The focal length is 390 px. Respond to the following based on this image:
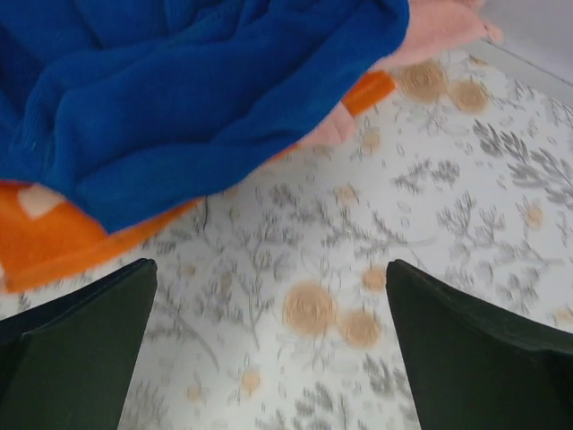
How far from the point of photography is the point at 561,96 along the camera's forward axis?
320 millimetres

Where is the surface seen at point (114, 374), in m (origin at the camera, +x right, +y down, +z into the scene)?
(-0.050, 0.047, 0.110)

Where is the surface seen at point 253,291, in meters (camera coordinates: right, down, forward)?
(-0.025, 0.057, 0.288)

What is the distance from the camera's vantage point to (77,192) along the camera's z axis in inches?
8.50

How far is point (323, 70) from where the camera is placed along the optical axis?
22.4 cm

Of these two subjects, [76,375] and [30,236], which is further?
[30,236]

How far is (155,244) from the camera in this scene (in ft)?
0.946

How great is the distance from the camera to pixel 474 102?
31.6 cm

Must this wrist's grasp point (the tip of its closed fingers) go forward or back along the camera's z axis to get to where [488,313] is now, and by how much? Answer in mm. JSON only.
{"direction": "back", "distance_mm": 56}

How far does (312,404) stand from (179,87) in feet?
0.771

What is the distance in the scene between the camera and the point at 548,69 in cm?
31.9

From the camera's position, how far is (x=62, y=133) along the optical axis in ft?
0.695

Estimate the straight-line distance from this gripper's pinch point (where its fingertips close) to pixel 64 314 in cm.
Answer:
7.6

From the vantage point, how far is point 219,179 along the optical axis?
0.237 metres

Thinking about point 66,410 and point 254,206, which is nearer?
point 66,410

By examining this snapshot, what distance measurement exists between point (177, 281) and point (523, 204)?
0.903 ft

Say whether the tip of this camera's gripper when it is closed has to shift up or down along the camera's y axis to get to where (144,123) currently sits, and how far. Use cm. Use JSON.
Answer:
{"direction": "up", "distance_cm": 7.5}

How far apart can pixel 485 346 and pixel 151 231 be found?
0.250 metres

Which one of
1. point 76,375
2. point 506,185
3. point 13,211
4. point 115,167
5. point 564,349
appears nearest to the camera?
point 564,349

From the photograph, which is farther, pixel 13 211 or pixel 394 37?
pixel 13 211

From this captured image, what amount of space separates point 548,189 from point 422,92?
0.126 metres

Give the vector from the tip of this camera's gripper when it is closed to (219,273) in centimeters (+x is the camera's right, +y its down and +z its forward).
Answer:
(-4.4, 2.3, 13.9)

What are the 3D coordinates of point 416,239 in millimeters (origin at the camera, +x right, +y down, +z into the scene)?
(100, 19, 299)

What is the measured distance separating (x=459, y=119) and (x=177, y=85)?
0.727ft

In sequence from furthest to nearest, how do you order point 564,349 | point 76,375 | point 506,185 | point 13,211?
point 506,185
point 13,211
point 76,375
point 564,349

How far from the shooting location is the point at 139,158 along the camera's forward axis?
0.221 metres

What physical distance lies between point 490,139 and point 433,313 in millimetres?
255
